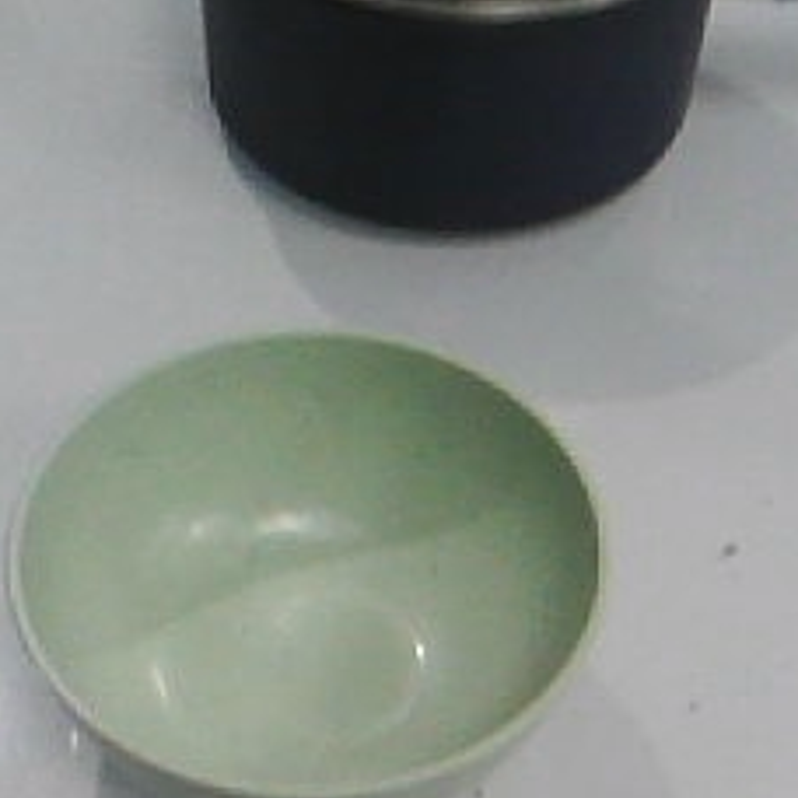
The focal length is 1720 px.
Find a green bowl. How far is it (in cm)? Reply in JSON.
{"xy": [306, 554], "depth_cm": 46.0}
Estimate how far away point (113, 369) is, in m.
0.50
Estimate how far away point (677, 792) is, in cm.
41.6
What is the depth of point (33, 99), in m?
0.57
